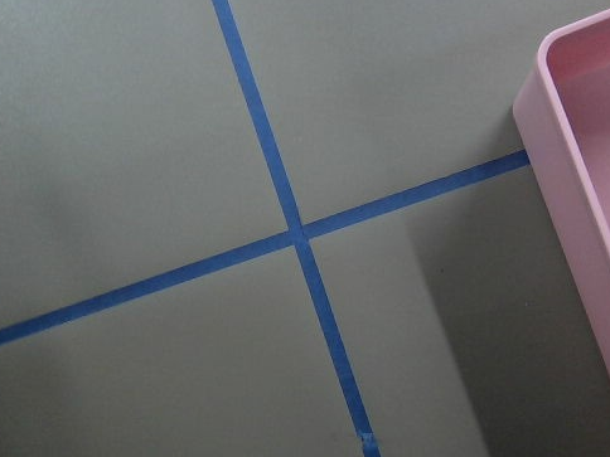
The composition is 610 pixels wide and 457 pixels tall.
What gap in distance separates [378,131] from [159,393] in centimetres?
22.0

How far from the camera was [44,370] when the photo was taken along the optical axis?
15.70 inches

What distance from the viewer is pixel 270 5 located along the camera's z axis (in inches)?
14.86

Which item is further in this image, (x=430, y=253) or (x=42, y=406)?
(x=42, y=406)

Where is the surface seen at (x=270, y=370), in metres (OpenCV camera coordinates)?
(-0.022, 0.091, 0.379)

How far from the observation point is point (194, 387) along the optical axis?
386 millimetres

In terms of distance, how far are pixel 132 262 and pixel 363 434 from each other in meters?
0.185

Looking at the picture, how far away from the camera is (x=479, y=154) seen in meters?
0.361

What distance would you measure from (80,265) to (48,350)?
0.060 metres

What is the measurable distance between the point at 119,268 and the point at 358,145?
0.574ft

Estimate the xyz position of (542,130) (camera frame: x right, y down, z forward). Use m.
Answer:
(0.124, -0.051, 0.297)

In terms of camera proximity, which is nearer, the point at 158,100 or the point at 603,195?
the point at 603,195

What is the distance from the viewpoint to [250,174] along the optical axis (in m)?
0.380

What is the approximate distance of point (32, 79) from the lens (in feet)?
1.307

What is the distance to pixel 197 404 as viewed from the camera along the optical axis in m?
0.386

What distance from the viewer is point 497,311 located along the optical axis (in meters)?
0.361

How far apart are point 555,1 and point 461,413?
26.5 cm

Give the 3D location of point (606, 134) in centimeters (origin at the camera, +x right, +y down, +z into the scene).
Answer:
(18.6, -5.8, 34.8)

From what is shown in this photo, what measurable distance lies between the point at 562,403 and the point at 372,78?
235 millimetres

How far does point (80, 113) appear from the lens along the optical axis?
394 mm

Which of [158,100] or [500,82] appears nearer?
[500,82]
